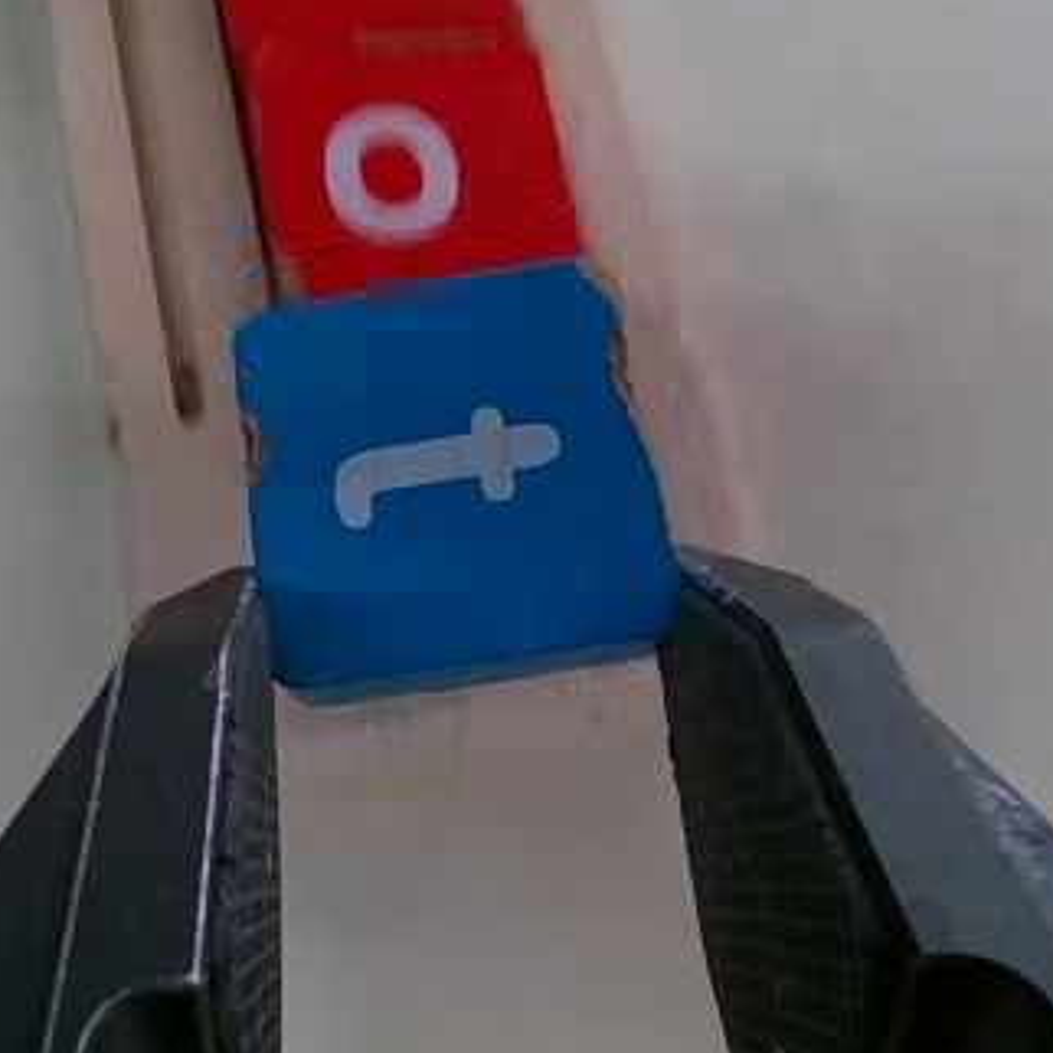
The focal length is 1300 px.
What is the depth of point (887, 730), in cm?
6.8
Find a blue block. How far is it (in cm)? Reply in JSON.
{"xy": [456, 508], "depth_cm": 10.0}
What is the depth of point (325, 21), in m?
0.136
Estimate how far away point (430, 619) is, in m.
0.097
